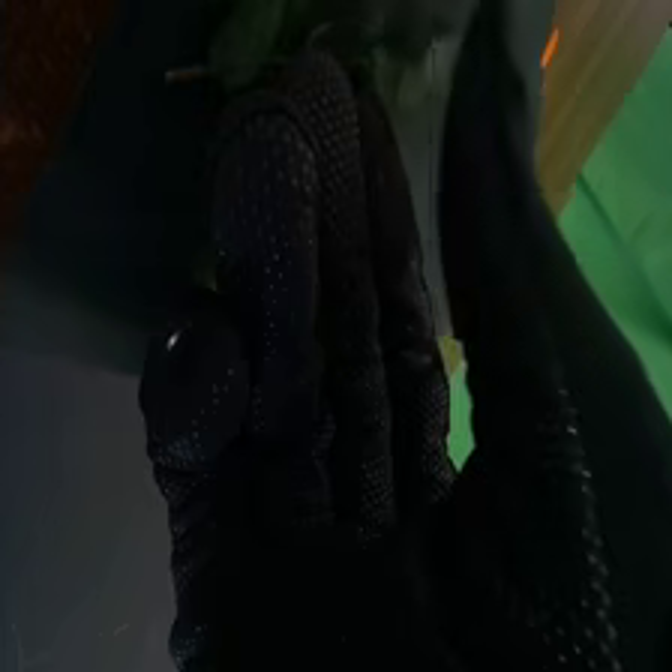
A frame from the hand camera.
From where the picture was taken, the surface at (628, 286) is about 39.3 in away.
The distance between the lens and the surface at (574, 211) is 40.6 in.
The range from the camera to the surface at (610, 226) is 39.6 in.
From where the picture was taken, the surface at (649, 154) is about 37.2 in away.
The image puts the surface at (643, 325) at a depth of 38.7 in.
The surface at (652, 244) sits 38.1 in from the camera.
From where the picture was taken, the surface at (601, 247) is about 40.1 in away.
